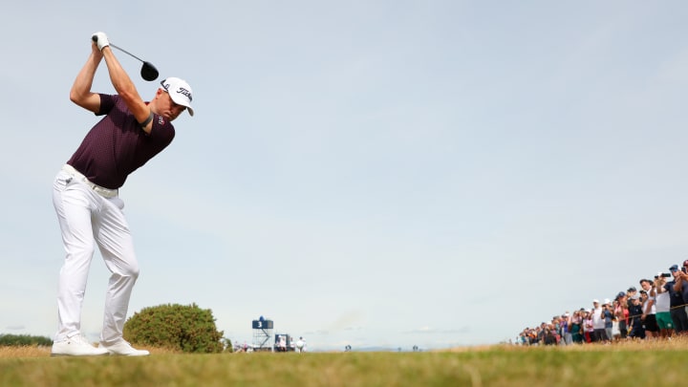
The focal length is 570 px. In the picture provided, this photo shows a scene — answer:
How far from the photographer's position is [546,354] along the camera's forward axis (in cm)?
368

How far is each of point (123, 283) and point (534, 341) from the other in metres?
39.6

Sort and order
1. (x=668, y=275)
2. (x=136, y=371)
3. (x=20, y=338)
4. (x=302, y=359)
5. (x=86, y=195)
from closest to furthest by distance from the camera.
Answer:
(x=136, y=371), (x=302, y=359), (x=86, y=195), (x=668, y=275), (x=20, y=338)

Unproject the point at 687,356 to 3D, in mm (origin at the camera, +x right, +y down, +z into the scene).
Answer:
(2267, 1079, 3785)

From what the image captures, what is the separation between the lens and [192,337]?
19156mm

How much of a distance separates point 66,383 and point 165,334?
1668 centimetres

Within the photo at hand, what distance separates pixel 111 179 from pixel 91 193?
283 millimetres

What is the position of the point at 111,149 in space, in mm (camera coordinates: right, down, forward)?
(-2672, -505, 6586)

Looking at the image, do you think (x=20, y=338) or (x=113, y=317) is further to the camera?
(x=20, y=338)

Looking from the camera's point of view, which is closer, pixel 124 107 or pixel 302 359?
pixel 302 359

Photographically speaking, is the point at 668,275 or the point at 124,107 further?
the point at 668,275

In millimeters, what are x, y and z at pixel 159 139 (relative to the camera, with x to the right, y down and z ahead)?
(-2237, -659, 6938)

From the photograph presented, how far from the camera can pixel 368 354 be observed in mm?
4191

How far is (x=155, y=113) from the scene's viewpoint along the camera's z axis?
7.12 meters

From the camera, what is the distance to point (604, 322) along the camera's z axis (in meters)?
23.9

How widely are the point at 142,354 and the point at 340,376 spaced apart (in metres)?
4.82

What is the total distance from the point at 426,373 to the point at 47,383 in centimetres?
204

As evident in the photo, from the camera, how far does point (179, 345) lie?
1892cm

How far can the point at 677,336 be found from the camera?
569 inches

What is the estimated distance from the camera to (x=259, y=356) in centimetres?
435

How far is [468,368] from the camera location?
2861 millimetres

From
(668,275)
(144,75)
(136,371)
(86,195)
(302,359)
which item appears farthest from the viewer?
(668,275)

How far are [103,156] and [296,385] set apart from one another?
15.6 ft
